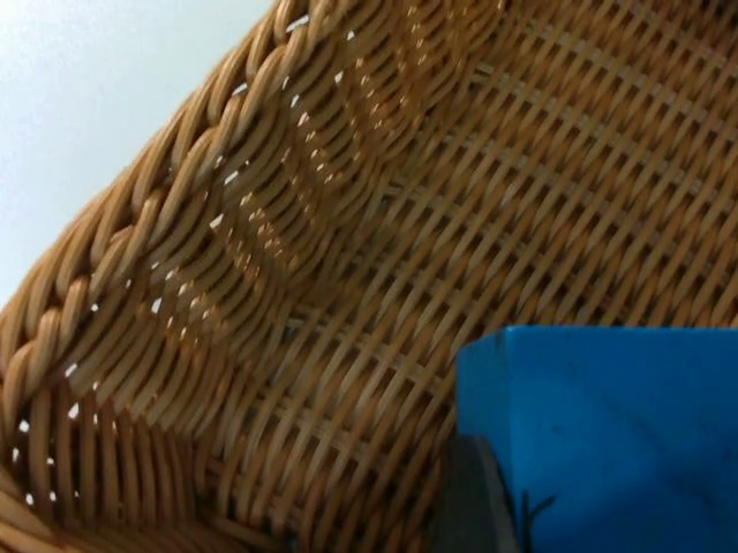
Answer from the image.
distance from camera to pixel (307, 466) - 169mm.
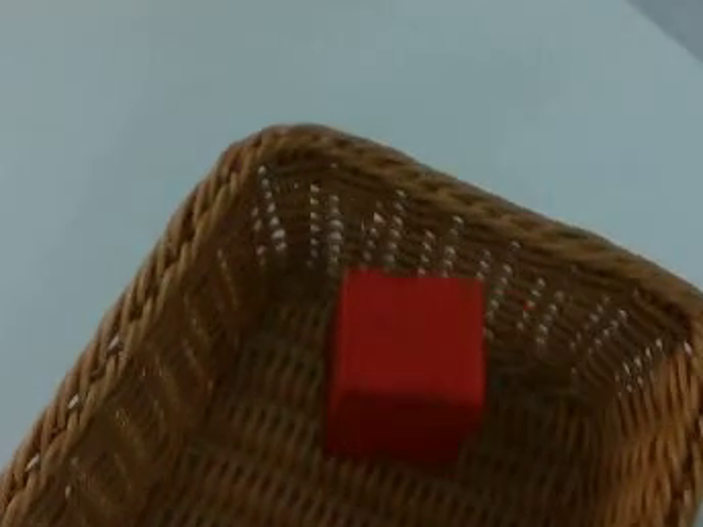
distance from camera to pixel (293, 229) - 472mm.
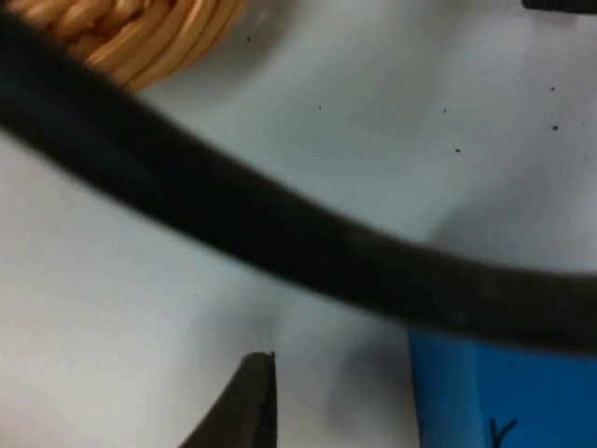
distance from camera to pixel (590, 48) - 167mm.
